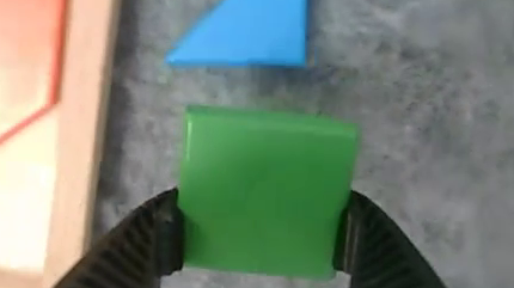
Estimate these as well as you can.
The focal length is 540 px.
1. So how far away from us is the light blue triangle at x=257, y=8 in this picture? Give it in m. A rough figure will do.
0.13 m.
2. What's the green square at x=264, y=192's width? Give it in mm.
36 mm.
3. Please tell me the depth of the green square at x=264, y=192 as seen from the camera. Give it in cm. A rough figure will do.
11 cm.
